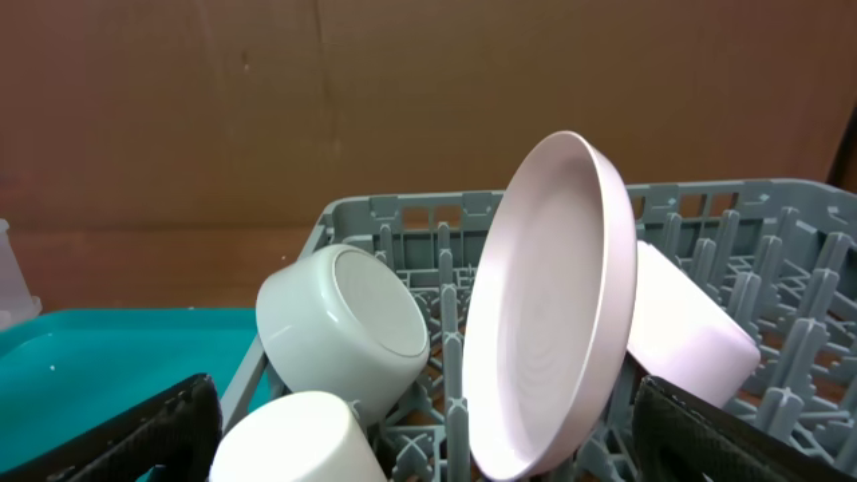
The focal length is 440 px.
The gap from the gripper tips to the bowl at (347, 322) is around six inches.
